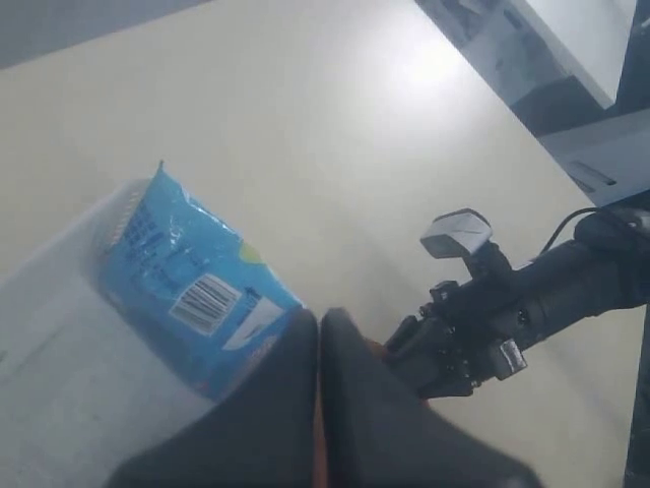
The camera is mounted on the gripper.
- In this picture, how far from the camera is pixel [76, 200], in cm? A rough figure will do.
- About 38 cm.
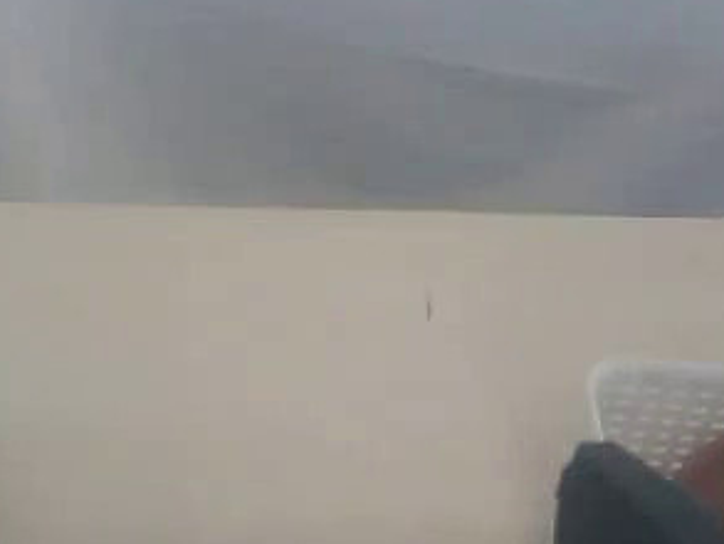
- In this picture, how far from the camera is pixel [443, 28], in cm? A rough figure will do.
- About 84 cm.
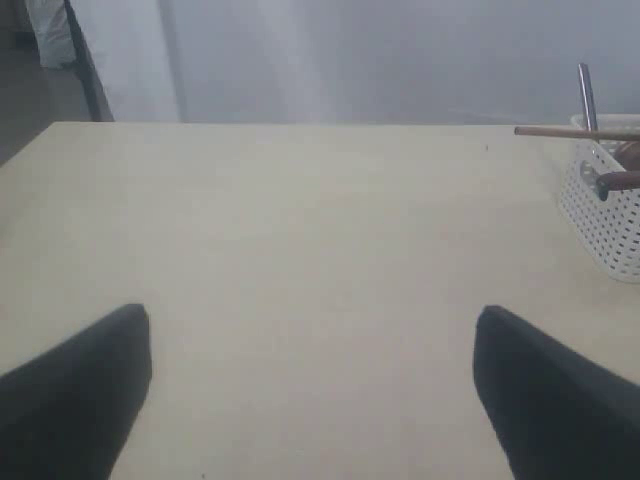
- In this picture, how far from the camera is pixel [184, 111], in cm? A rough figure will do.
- About 90 cm.
